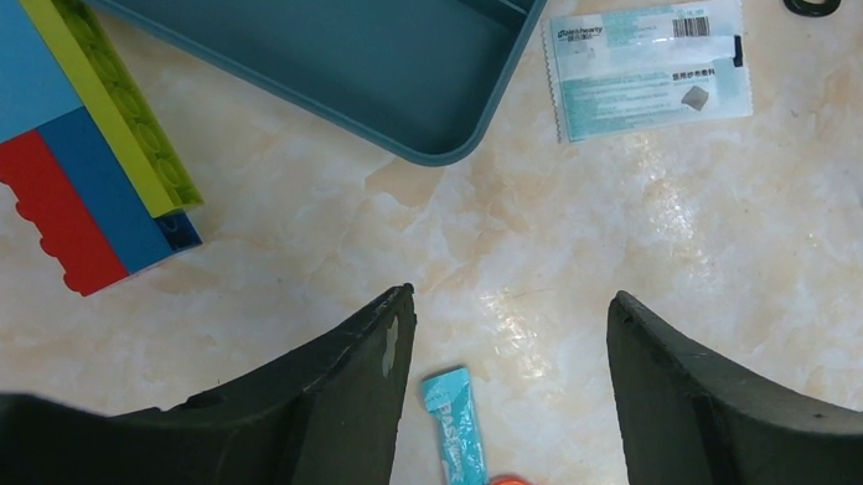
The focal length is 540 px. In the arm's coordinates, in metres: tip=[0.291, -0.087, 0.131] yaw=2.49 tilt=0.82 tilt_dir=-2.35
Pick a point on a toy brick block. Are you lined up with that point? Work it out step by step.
Toy brick block: pixel (65, 19)
Going straight down, the gripper lands at: (473, 260)
Offset right in the picture ≈ -0.157 m
Offset up in the picture ≈ 0.097 m
Picture right, in the arm's axes = (cos(yaw), sin(yaw)) = (cos(2.49), sin(2.49)) = (-0.795, 0.606)
Picture up, in the arm's axes = (-sin(yaw), cos(yaw)) = (-0.606, -0.795)
Move = offset right × picture right + offset up × picture up = -0.157 × (-0.795, 0.606) + 0.097 × (-0.606, -0.795) = (0.066, -0.172) m
Target = tip + move = (0.291, -0.087) + (0.066, -0.172) = (0.357, -0.259) m
Distance to move = √(0.066² + (-0.172)²) = 0.184 m
Lined up (within 0.02 m)? 0.184 ≥ 0.02, so no
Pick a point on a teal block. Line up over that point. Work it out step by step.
Teal block: pixel (24, 93)
Going straight down, the gripper lands at: (473, 260)
Offset right in the picture ≈ -0.171 m
Offset up in the picture ≈ 0.069 m
Picture right, in the arm's axes = (cos(yaw), sin(yaw)) = (cos(2.49), sin(2.49)) = (-0.795, 0.606)
Picture up, in the arm's axes = (-sin(yaw), cos(yaw)) = (-0.606, -0.795)
Move = offset right × picture right + offset up × picture up = -0.171 × (-0.795, 0.606) + 0.069 × (-0.606, -0.795) = (0.094, -0.158) m
Target = tip + move = (0.291, -0.087) + (0.094, -0.158) = (0.385, -0.245) m
Distance to move = √(0.094² + (-0.158)²) = 0.184 m
Lined up already (within 0.02 m)? 0.184 ≥ 0.02, so no
